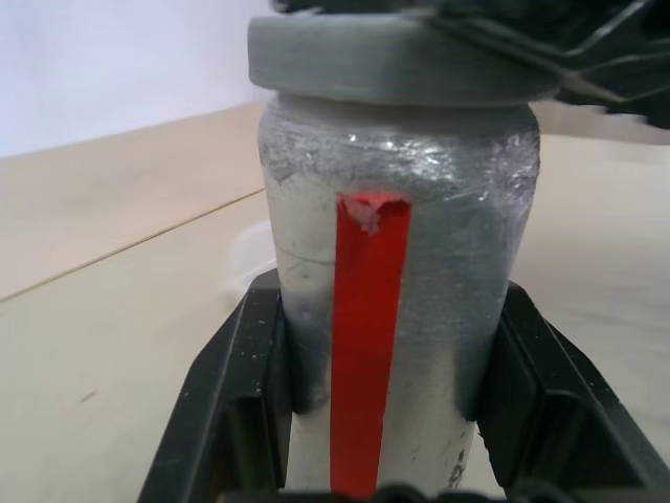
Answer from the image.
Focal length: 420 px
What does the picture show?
A close-up of a black gripper around a silvery-grey container with a grey lid and a red strip down its side, above a pale wooden surface.
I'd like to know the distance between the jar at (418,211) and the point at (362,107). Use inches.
Roughly 0.6 in.
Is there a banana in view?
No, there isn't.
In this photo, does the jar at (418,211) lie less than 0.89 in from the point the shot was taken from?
No.
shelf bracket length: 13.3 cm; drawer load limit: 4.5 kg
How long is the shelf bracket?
13.3 cm
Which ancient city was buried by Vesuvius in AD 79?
Pompeii (Herculaneum was buried too).
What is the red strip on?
The side of the silvery-grey container.
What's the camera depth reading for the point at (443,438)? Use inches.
Roughly 3.0 in.
